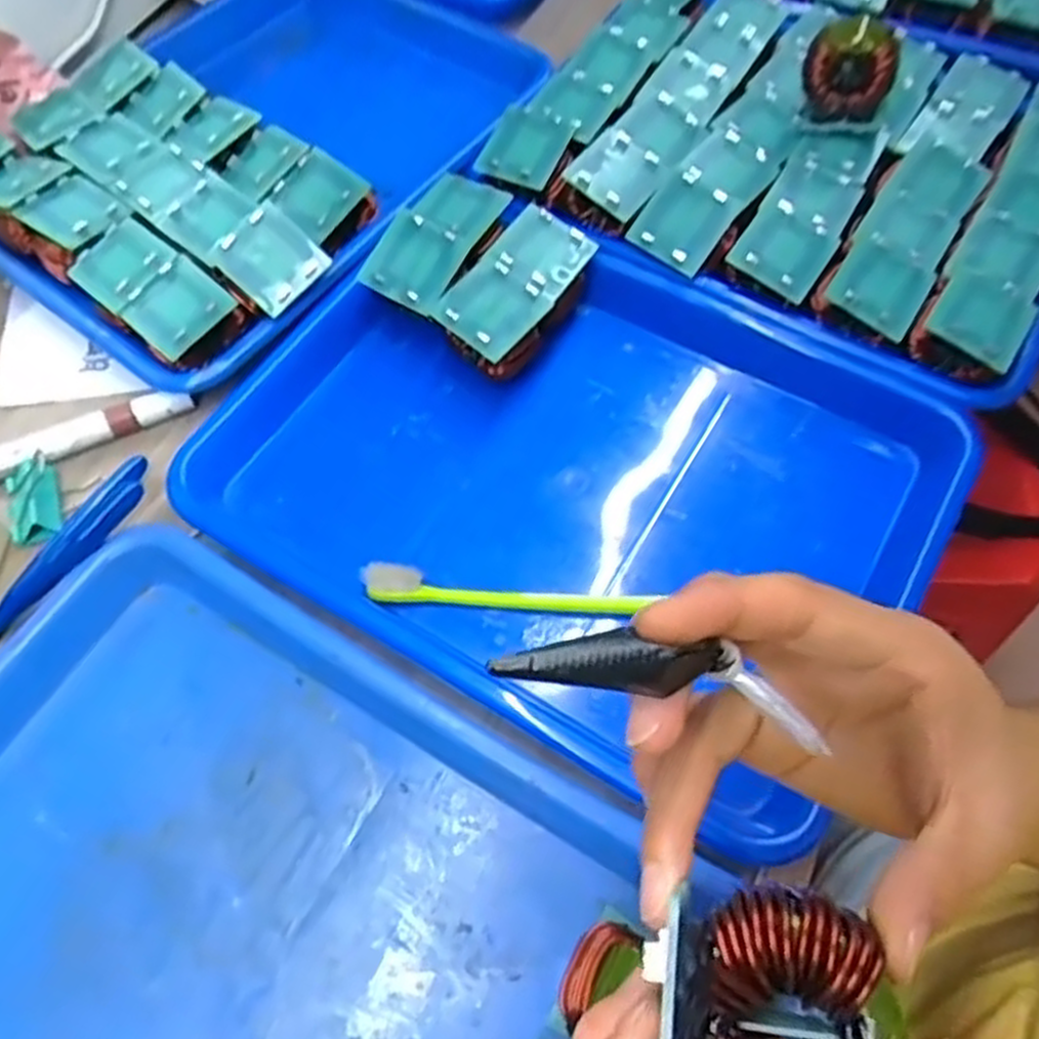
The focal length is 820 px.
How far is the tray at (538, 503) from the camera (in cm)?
40.6
